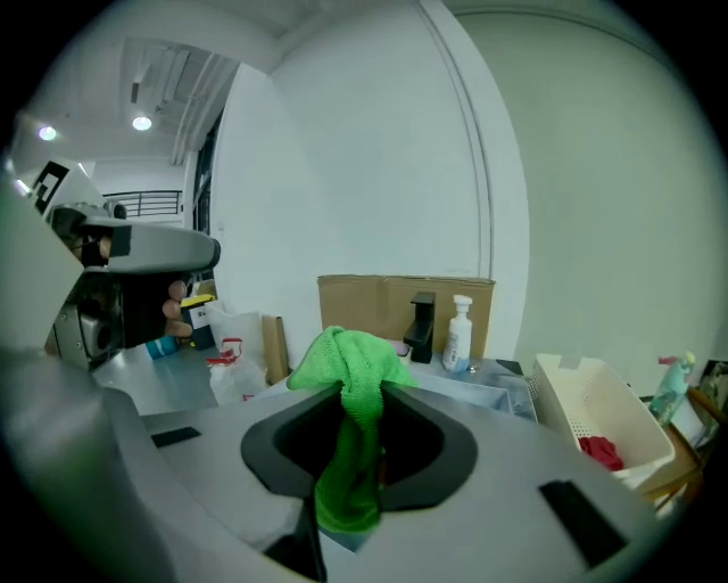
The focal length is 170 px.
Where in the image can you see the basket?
(590, 404)

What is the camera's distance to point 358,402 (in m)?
0.09

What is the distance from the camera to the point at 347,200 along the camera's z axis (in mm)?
570

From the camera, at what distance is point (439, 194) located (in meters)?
0.42

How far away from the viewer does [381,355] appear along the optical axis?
106mm

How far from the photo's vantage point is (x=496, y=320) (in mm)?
384

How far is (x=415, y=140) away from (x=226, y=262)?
1.63 m

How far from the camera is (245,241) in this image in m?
1.02

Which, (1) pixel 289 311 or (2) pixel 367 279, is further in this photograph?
(1) pixel 289 311

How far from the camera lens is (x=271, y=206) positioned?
801 mm

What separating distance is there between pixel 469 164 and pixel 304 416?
59.4 cm

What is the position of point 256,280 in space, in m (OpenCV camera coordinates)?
(-0.702, -0.093, 1.000)

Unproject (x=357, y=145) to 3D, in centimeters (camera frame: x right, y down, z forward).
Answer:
(-2.6, -54.3, 50.5)

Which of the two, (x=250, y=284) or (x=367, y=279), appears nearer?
(x=367, y=279)

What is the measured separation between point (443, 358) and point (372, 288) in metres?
0.30

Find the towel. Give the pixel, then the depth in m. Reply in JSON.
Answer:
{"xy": [347, 370], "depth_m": 0.100}

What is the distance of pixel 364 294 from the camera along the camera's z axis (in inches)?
22.66

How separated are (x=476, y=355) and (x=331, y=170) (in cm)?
80.3
